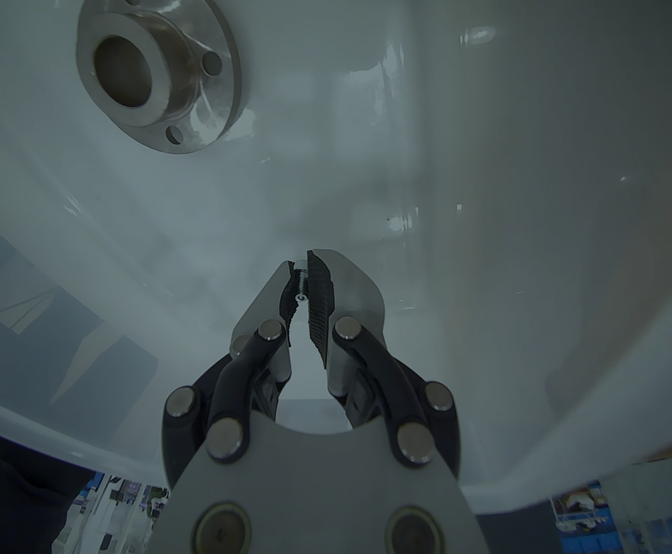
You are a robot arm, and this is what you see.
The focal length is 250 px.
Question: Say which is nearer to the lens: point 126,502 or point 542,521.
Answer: Point 542,521

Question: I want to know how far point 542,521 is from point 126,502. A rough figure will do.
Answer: About 5.2 m

